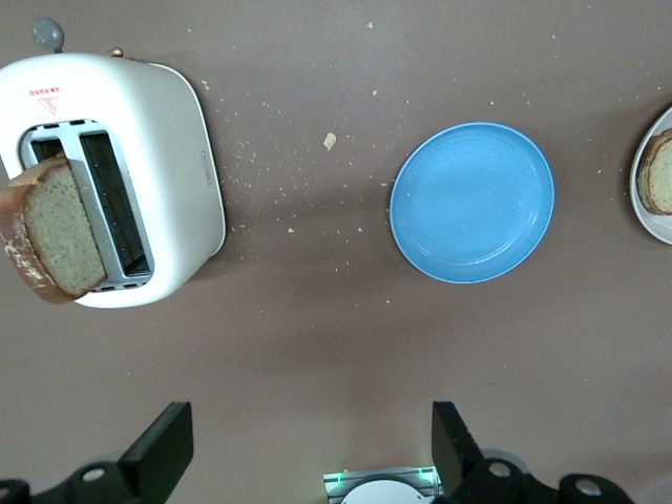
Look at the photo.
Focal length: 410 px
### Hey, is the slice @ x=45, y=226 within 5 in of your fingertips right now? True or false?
False

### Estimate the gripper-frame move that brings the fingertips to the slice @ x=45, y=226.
Left: 8.3 in, up: 2.9 in, forward: 5.7 in

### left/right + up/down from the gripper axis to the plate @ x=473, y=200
Right: 6.9 in, up: 4.0 in

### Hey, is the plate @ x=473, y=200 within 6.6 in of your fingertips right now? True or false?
False

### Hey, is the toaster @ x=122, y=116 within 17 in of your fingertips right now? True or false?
True

